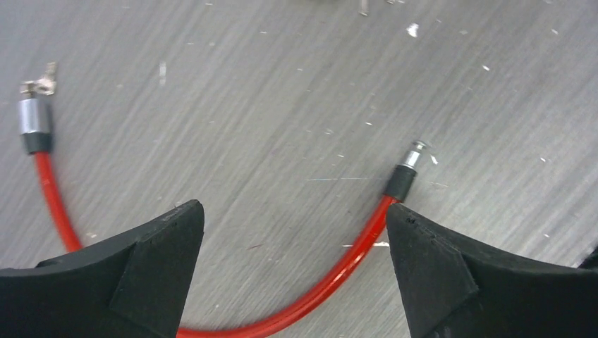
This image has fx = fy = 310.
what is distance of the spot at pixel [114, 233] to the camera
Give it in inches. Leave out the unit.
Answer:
12.2
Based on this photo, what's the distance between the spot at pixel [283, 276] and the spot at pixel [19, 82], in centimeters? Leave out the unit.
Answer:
39.6
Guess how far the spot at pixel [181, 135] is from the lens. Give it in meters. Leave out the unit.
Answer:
0.296
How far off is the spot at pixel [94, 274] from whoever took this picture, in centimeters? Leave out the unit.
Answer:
6.9
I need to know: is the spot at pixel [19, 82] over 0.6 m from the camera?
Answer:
No.
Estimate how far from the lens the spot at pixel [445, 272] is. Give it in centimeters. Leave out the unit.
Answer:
8.8
